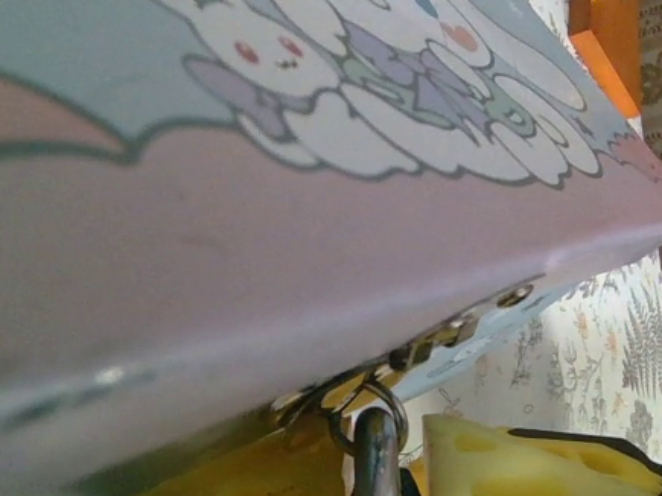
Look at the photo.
Q: Estimate the camera's range to the pastel tin at (194, 212). (Unit: cm)
A: 5.2 cm from the camera.
Q: What depth would a depth sensor at the camera report for the padlock at (375, 492) in cm?
A: It's 6.7 cm away.
Q: please estimate depth for the point at (201, 207)
(Unit: cm)
A: 5.2 cm from the camera.
Q: Is the point at (289, 420) at less than 5 cm from the camera?
A: no
Q: For the point at (142, 486) and the point at (601, 350), which is farther from the camera?
A: Looks like the point at (601, 350).
Q: What's the as-the-crow-flies distance from the pastel tin at (194, 212) to the padlock at (375, 492) in cm?
A: About 3.8 cm apart.
